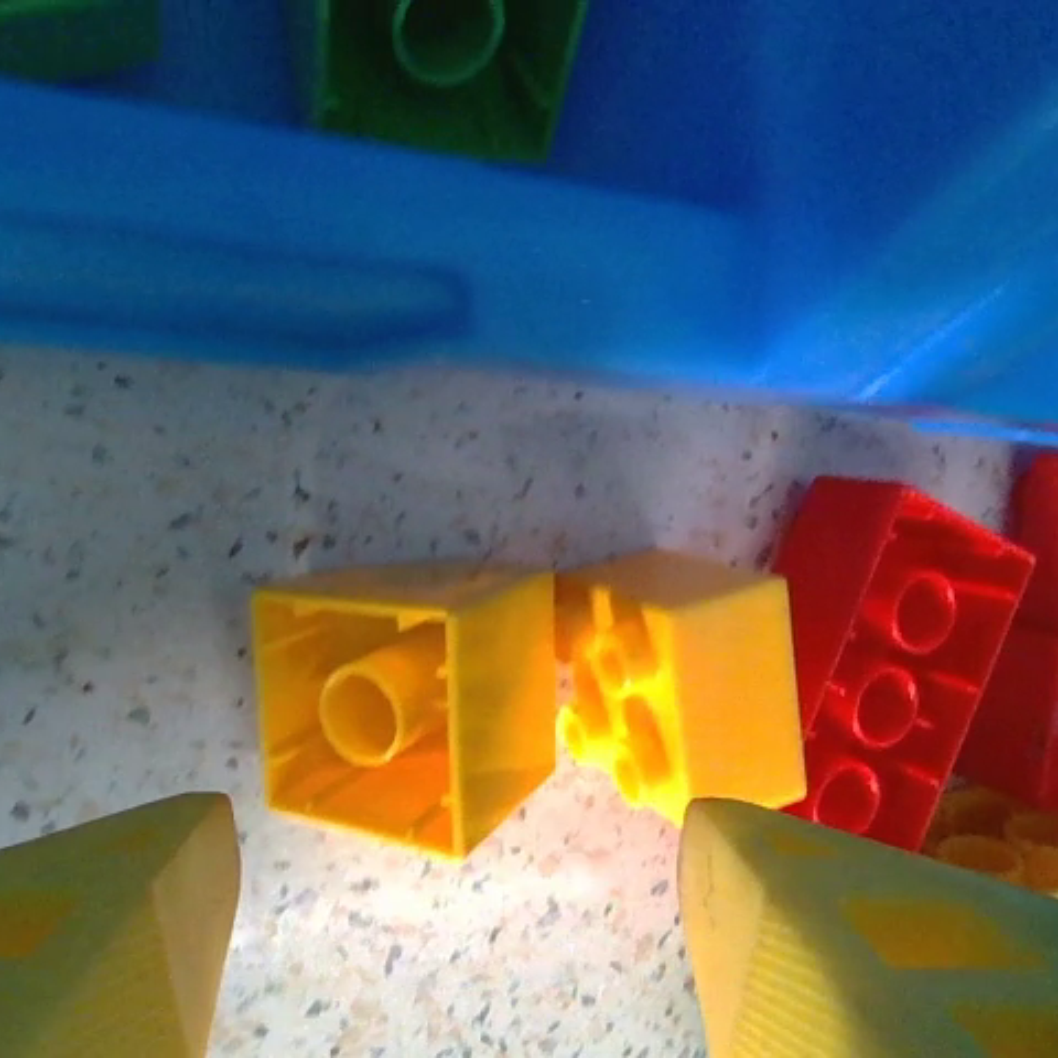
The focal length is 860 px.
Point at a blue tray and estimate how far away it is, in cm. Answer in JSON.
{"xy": [869, 203], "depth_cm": 6.4}
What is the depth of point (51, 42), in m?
0.089
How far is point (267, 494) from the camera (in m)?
0.121
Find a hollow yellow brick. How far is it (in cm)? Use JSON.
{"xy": [682, 706], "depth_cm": 11.0}
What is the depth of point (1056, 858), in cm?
14.5
